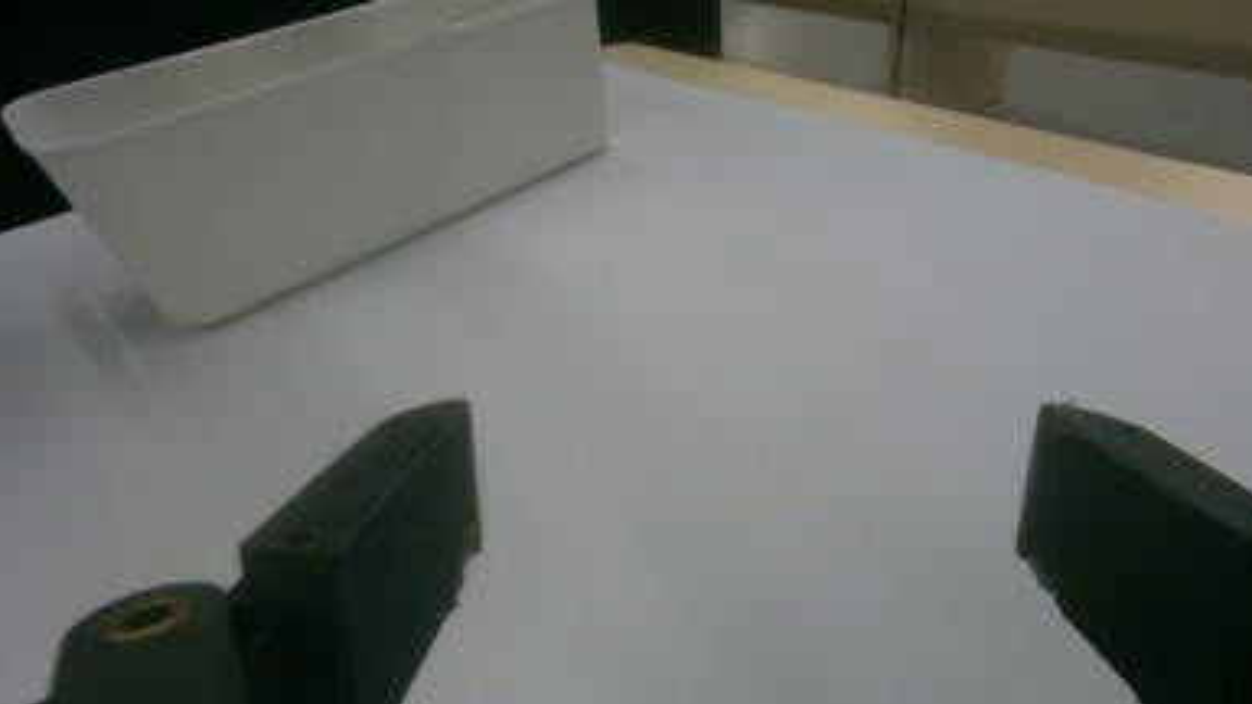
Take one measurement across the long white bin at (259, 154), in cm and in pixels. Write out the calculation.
True size ≈ 25.9 cm
Opposite edges: (85, 218), (602, 81)
Size in pixels = √((602 − 85)² + (218 − 81)²) = 535 px
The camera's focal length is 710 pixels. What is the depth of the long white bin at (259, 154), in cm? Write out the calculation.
Distance = focal length × true size / size in pixels = 710 × 25.9 / 535 = 34.4 cm
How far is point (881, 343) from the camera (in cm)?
28.6
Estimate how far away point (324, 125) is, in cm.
32.7
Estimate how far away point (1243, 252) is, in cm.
31.0
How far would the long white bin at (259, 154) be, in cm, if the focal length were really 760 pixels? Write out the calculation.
Distance = focal length × true size / size in pixels = 760 × 25.9 / 535 = 36.8 cm
